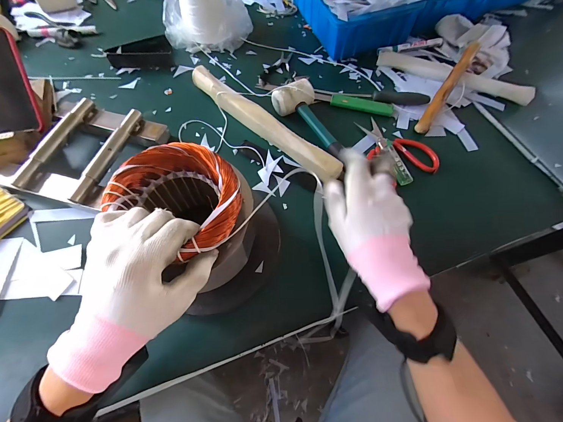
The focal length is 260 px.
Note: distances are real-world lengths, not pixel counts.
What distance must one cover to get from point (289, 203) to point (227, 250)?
17.2 cm

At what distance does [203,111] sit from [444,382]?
0.521m

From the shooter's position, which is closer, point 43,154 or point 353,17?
point 43,154

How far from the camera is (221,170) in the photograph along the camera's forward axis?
0.263 metres

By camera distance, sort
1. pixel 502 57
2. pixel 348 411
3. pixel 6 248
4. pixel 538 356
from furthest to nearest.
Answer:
pixel 538 356
pixel 502 57
pixel 348 411
pixel 6 248

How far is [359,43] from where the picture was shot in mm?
535

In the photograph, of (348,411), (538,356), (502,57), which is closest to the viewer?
(348,411)

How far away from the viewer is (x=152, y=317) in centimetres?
20.6

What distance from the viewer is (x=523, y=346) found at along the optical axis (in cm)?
97.3

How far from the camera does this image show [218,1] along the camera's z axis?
515 millimetres

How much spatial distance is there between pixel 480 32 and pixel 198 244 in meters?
0.702

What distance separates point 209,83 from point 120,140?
0.603 ft

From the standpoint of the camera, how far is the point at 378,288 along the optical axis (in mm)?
240

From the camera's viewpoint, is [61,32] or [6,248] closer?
[6,248]

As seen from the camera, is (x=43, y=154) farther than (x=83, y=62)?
No

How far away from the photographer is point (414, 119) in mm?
483

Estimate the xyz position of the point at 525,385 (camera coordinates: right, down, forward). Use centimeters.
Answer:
(96.3, 69.1, 102.9)

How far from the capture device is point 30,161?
378mm

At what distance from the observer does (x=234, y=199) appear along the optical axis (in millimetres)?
257

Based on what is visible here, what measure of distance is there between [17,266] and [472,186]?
68.4 cm

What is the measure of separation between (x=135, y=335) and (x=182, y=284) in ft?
0.168

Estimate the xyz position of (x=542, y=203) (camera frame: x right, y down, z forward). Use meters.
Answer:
(0.397, -0.011, 0.397)

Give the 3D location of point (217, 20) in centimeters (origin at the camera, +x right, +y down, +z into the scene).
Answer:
(-13.0, -38.8, 53.0)
